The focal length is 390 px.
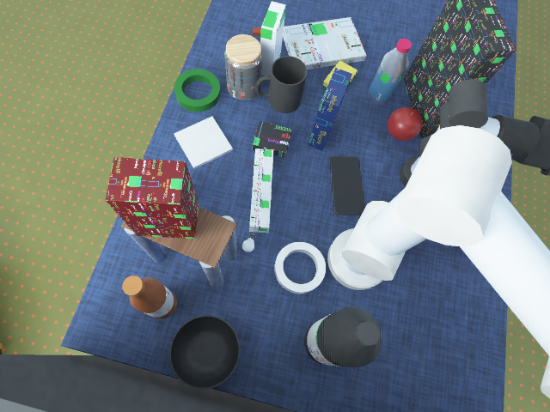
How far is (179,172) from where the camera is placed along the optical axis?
52.2 cm

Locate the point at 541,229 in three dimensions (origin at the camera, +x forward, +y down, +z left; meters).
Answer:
(1.932, 0.116, -1.315)

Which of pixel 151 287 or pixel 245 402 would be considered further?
pixel 245 402

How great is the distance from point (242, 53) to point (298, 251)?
1.531ft

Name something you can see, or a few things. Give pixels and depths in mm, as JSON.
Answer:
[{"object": "box", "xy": [271, 35], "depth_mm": 900}, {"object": "bottle", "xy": [345, 338], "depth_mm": 559}]

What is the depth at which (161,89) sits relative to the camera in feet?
6.815

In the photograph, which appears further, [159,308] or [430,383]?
[430,383]

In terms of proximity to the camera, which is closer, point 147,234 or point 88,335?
point 147,234

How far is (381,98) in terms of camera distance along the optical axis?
101.4cm

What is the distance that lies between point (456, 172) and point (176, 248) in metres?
0.434

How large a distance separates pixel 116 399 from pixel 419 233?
45.2 centimetres

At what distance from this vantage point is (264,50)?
0.949m

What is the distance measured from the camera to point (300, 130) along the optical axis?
3.265 feet

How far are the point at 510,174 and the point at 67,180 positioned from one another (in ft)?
5.906

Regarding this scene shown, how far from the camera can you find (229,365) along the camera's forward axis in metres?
0.766

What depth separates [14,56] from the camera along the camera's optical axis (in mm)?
2091

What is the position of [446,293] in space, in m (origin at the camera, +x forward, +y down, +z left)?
(0.868, 0.195, -0.380)

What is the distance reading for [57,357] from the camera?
76.0 cm
